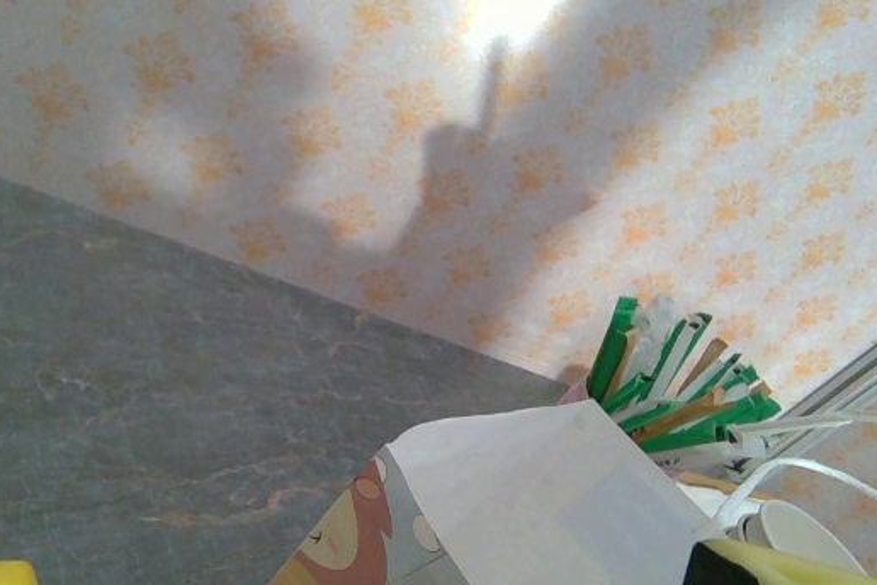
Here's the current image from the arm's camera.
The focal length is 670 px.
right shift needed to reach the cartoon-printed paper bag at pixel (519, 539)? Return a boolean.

True

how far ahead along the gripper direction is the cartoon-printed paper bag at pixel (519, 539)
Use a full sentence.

The approach depth from the fingertips to the cartoon-printed paper bag at pixel (519, 539) is about 71 mm.

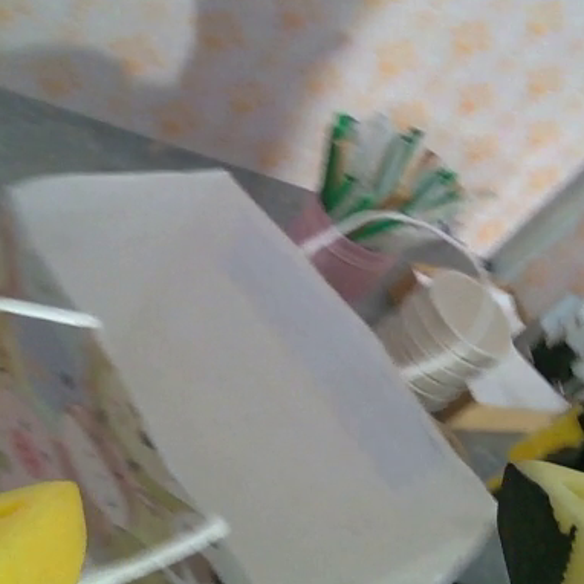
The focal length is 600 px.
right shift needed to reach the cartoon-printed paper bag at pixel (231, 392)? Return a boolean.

False

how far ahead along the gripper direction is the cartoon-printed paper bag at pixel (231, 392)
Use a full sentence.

The approach depth from the fingertips to the cartoon-printed paper bag at pixel (231, 392) is about 112 mm.

